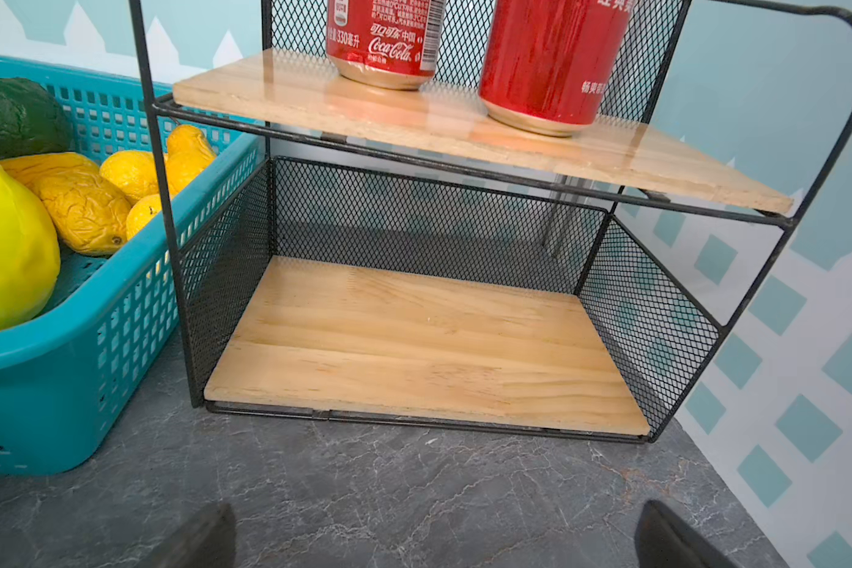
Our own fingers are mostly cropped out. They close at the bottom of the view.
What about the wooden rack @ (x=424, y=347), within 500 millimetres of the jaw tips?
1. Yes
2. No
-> 1
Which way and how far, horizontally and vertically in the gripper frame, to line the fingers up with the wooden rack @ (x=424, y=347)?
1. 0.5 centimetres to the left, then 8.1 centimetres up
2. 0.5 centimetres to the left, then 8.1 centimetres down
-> 2
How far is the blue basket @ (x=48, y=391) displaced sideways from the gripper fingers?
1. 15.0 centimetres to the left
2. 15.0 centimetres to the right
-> 1
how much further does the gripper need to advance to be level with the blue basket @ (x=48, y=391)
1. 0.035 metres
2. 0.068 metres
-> 2
